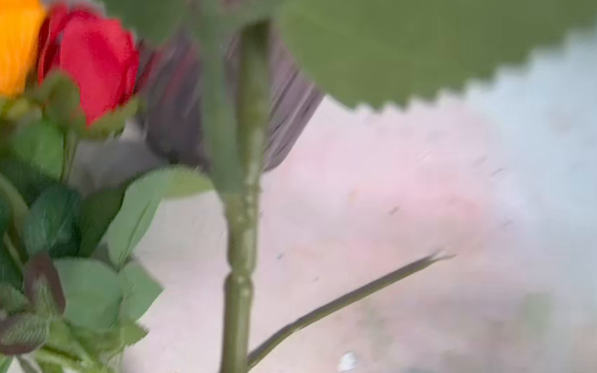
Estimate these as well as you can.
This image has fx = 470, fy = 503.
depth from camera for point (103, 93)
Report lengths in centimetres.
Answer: 22.6 cm
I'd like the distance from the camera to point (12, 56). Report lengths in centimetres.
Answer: 21.2 cm
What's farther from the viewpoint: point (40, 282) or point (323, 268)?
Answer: point (323, 268)
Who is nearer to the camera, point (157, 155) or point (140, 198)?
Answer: point (140, 198)
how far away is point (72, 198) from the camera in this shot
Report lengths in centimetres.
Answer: 21.5 cm
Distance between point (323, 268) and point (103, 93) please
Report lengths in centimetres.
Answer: 16.3 cm
